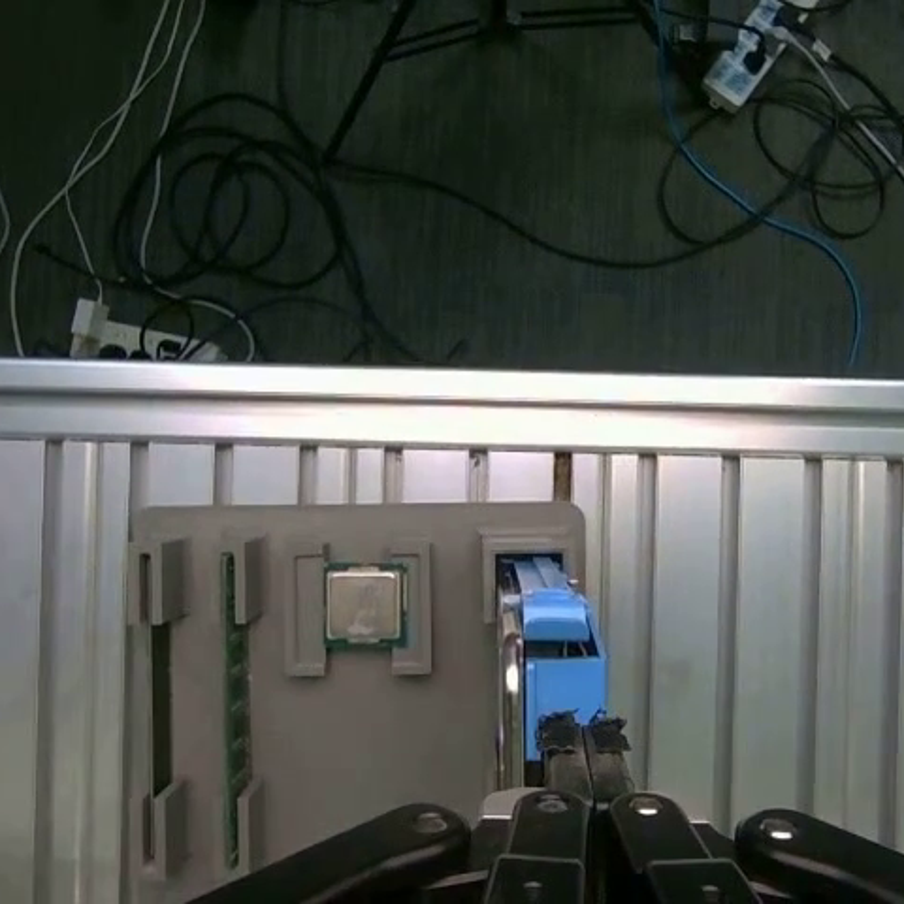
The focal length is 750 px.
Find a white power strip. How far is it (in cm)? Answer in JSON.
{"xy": [729, 83], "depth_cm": 116.4}
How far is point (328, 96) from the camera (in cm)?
118.0
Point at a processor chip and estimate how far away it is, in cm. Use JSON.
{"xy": [366, 601], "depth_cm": 32.8}
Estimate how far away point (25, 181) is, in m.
1.191
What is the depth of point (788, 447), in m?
0.352
